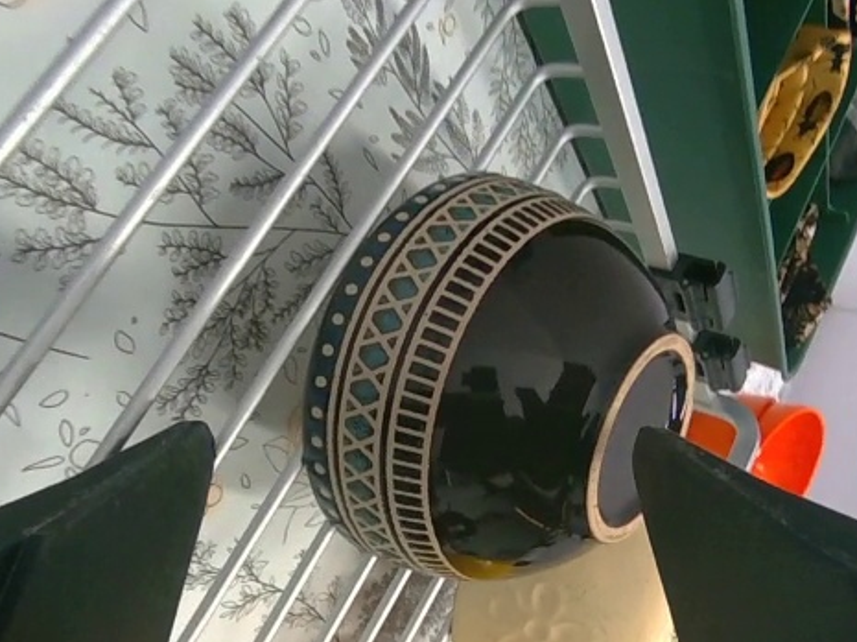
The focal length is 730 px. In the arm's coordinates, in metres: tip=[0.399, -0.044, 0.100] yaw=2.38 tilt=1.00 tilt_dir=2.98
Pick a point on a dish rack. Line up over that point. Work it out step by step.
Dish rack: at (620, 142)
Going straight down, the gripper lands at: (401, 433)
Offset right in the image ≈ 0.103 m
Offset up in the image ≈ 0.051 m
Image right, in the arm's axes = (cos(yaw), sin(yaw)) = (cos(2.38), sin(2.38)) = (-0.724, 0.690)
Image up, in the arm's axes = (-sin(yaw), cos(yaw)) = (-0.690, -0.724)
Move = offset right · image right + offset up · image up = 0.103 · (-0.724, 0.690) + 0.051 · (-0.690, -0.724) = (-0.110, 0.034) m
New position = tip + move = (0.399, -0.044) + (-0.110, 0.034) = (0.289, -0.010) m
Length of the move = √((-0.110)² + 0.034²) = 0.115 m
Lined up before the move (within 0.02 m)? 0.115 ≥ 0.02, so no
